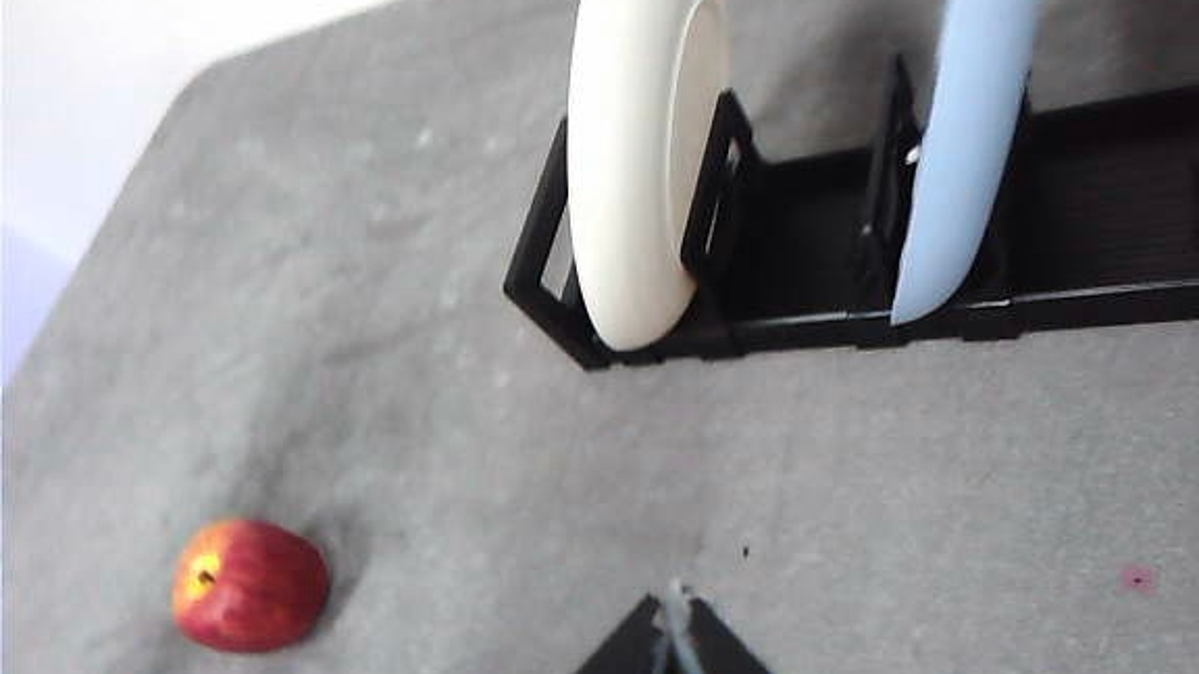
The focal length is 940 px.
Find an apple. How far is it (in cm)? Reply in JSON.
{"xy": [250, 585], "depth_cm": 48.7}
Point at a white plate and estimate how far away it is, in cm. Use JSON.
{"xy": [648, 134], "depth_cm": 36.1}
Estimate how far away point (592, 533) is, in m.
0.470
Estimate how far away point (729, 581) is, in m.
0.422
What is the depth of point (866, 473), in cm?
41.7
